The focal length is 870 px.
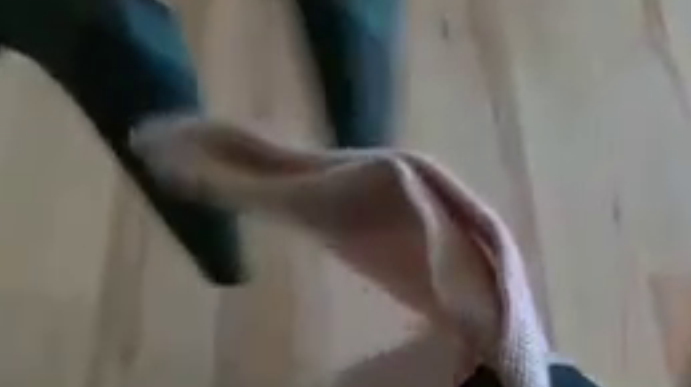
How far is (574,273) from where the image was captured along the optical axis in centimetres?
35.2

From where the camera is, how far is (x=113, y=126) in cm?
15.7

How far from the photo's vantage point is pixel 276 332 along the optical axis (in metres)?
0.331

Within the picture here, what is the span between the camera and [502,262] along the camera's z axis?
0.097 metres

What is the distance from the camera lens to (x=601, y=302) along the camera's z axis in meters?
0.344

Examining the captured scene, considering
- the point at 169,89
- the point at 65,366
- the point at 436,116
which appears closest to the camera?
the point at 169,89

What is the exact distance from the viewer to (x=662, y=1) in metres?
0.451

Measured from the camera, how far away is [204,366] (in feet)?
1.056

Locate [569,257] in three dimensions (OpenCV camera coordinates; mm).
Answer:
(95, 27, 356)

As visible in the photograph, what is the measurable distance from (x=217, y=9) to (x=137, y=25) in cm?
26.4

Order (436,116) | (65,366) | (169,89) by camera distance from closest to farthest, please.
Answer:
(169,89) → (65,366) → (436,116)

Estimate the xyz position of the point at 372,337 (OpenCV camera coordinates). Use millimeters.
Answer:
(11, 55, 331)

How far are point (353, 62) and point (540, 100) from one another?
10.95 inches

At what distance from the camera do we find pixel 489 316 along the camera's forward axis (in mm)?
97

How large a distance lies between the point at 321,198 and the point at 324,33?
4.0cm

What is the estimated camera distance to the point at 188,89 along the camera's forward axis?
0.588 feet

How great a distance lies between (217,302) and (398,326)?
7.0 cm

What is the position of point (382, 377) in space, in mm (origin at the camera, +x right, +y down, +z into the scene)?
(14, 69, 322)

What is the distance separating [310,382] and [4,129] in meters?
0.171

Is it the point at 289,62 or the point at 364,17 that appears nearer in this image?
the point at 364,17

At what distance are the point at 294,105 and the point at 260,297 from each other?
99 millimetres

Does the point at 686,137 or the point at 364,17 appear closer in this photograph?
the point at 364,17

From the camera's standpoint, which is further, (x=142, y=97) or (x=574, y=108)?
(x=574, y=108)
